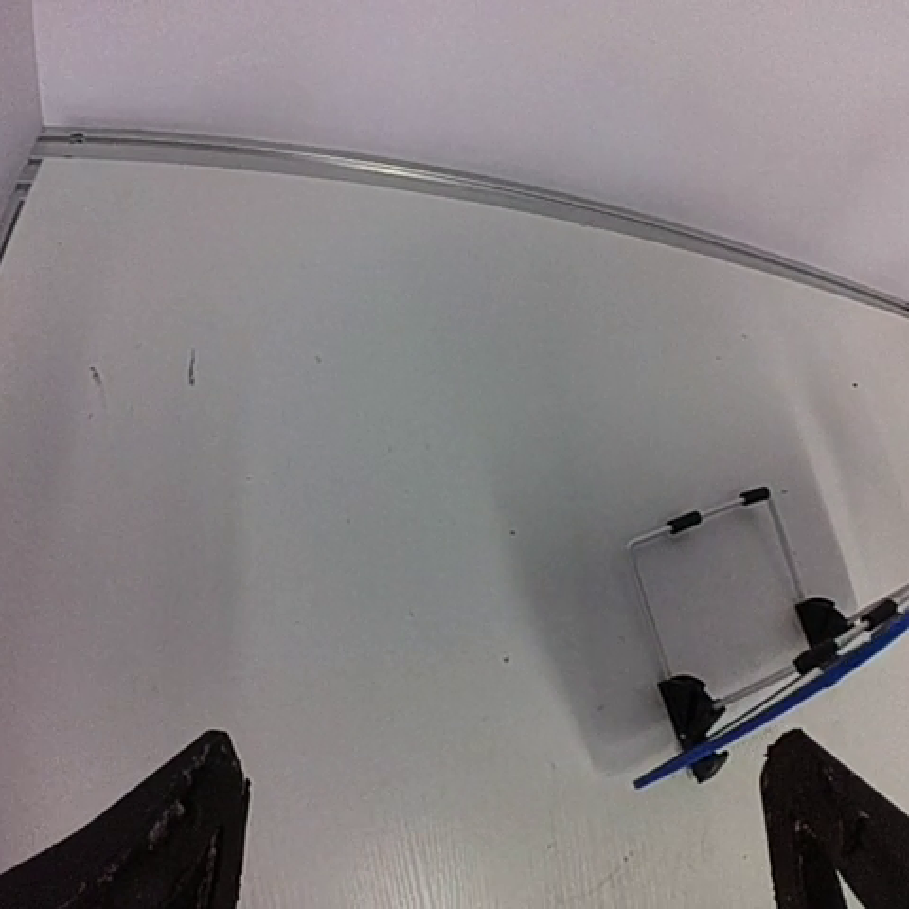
Along where the gripper points, the separation between its tips and the board located at x=508, y=872 is 11.5 centimeters.
Measured left/right from the fingertips, the board located at x=508, y=872 sits 0.2 centimeters to the left.
